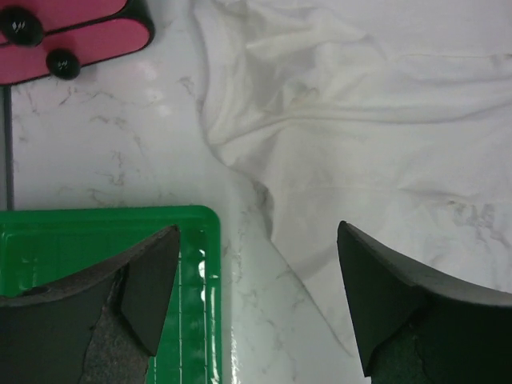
If you start at the green tray at pixel (46, 246) and move toward the white cloth at pixel (366, 110) in the picture, do you go down or up?

up

quick one: does the green tray at pixel (46, 246) move right or left to get to the white cloth at pixel (366, 110)?

right

Hey, if I nudge the gripper 40 mm forward, are the fingertips going to end up past the green tray at pixel (46, 246)? Write 1 for yes and 0 for no.

0

Moving the gripper 150 mm ahead, are its fingertips carried past the white cloth at pixel (366, 110)? Write 1 for yes and 0 for no.

0

